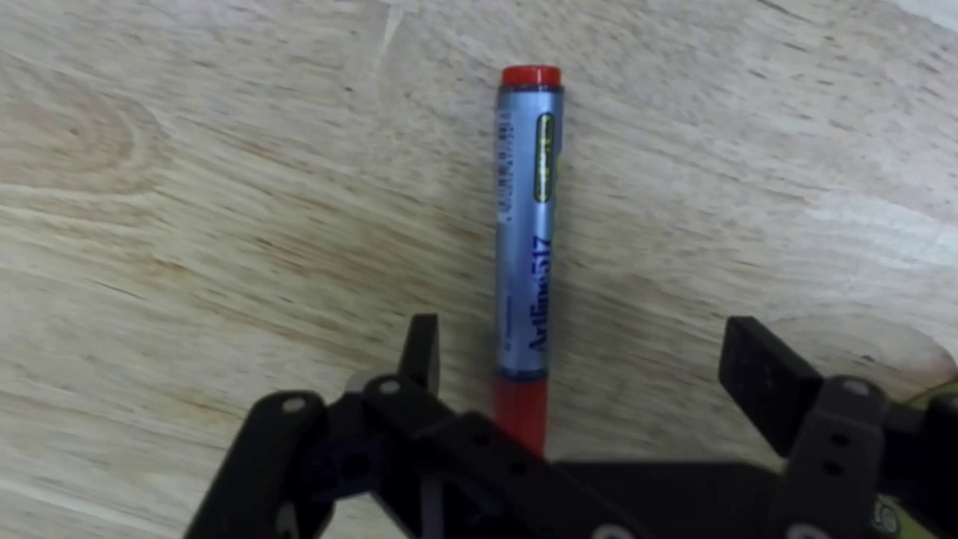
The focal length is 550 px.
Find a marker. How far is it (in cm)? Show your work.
Location: (530, 88)
Endpoints: (496, 257), (554, 260)
Span in the image = sqrt((554 - 496)^2 + (260 - 257)^2) = 58 px
Actual span: about 1.7 cm
Distance from the camera = focal length * actual span / span in the image = 550 * 1.7 / 58 = 16.1 cm
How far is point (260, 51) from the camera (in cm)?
16.2
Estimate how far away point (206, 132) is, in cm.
16.7
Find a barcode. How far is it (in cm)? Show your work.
Location: (504, 118)
Endpoints: (503, 220), (506, 110)
Span in the image = sqrt((506 - 503)^2 + (220 - 110)^2) = 110 px
Actual span: about 3.1 cm
Distance from the camera = focal length * actual span / span in the image = 550 * 3.1 / 110 = 15.5 cm
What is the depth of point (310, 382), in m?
0.188
